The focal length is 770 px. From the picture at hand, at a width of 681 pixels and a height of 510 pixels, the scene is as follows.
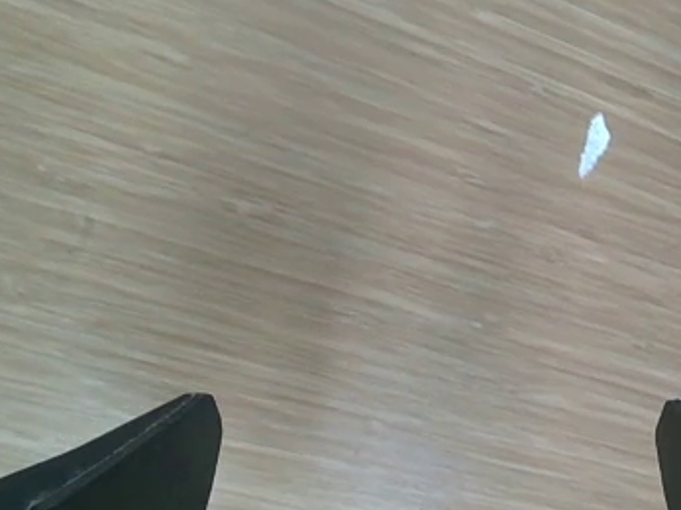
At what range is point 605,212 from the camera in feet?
1.06

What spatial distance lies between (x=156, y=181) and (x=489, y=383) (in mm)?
151

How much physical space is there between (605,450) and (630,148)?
13.3 cm

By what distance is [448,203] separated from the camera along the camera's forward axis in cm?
31.3

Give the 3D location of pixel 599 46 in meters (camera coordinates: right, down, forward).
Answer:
(0.113, -0.091, 0.331)

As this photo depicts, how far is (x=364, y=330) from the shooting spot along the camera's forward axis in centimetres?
30.3

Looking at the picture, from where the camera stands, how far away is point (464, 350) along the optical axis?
30.9 centimetres

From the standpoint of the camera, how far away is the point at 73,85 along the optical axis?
11.58 inches

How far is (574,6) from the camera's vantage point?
33.1 centimetres

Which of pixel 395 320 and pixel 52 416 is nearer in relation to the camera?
pixel 52 416

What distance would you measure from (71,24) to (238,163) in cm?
7.4

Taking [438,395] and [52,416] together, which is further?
[438,395]

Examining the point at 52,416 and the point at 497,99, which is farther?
the point at 497,99

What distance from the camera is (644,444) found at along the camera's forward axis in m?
0.32

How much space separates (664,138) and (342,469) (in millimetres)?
201

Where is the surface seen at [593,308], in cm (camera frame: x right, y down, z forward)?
(10.9, 2.3, 32.0)

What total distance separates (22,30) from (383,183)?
138mm

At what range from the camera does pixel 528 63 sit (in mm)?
325

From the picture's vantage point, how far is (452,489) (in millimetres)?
303

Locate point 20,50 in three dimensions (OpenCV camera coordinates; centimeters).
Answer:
(-11.0, -7.1, 29.2)

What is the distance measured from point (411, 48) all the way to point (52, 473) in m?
0.25
